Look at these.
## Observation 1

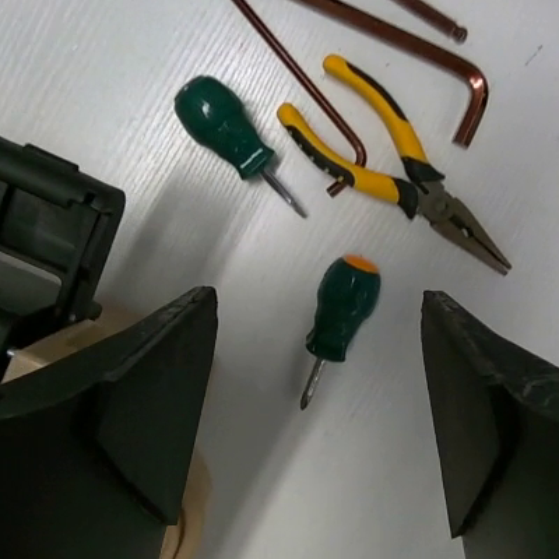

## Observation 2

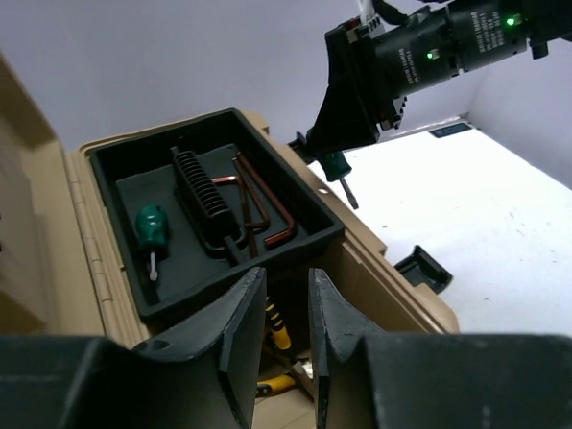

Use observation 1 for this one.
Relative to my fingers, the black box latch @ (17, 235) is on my left.
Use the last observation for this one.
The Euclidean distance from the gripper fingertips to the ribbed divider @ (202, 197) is 27 centimetres.
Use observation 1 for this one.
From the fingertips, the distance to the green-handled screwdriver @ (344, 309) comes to 16 centimetres.
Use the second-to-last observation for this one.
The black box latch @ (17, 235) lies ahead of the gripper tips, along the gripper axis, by 4 centimetres.
